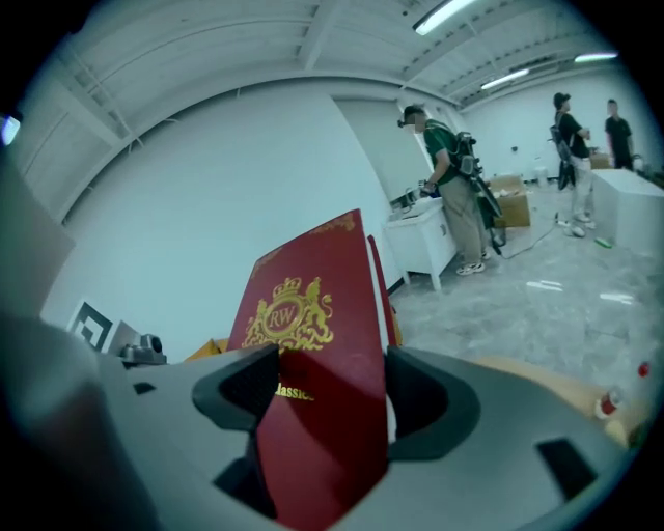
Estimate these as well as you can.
Check which of pixel column 213, row 204 and pixel column 275, row 273 is farther from the camera.
pixel column 213, row 204

Pixel column 274, row 380 is how far from the camera in centimeters? Digits only.
7.8

Which one is more in the foreground, pixel column 279, row 383 or pixel column 439, row 144?
pixel column 279, row 383

What's the depth of pixel column 249, row 183 in this frame in centimeters? Digits only.
110.0

Where along the depth axis is pixel column 240, row 244, counting from the camera in centimeters? Digits only.
113.5

